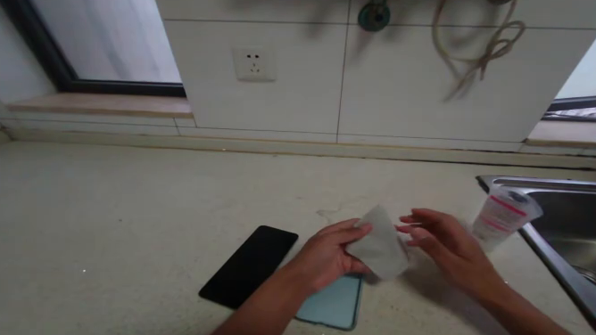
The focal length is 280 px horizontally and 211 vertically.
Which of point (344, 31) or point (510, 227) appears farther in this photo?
point (344, 31)

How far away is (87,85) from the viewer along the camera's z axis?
0.943 m

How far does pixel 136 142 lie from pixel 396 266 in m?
0.796

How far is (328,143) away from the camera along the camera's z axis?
28.08 inches

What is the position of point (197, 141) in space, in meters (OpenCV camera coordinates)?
(-0.269, -0.091, 0.785)

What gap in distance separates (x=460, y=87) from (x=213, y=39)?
52.4cm

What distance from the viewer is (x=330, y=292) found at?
35.4 centimetres

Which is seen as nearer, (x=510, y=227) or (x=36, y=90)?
(x=510, y=227)

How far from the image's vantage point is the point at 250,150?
76.8cm

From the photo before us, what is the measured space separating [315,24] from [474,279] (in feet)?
1.949

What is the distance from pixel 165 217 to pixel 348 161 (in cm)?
44.0

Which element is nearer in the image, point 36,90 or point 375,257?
point 375,257

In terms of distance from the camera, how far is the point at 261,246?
1.423ft

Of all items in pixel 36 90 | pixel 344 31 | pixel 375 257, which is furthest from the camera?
pixel 36 90

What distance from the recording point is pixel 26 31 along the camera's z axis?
2.658 feet

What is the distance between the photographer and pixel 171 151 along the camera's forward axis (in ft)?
2.655

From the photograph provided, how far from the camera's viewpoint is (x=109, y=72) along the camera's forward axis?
1.018m

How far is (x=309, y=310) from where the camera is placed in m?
0.334

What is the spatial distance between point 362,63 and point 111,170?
0.675 meters

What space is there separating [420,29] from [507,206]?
446 mm

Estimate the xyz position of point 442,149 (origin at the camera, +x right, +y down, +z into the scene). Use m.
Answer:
(0.361, -0.057, 0.669)

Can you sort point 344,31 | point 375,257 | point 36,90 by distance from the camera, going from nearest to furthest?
point 375,257 < point 344,31 < point 36,90

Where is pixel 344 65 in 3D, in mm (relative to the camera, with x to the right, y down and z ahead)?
(99, -282, 583)
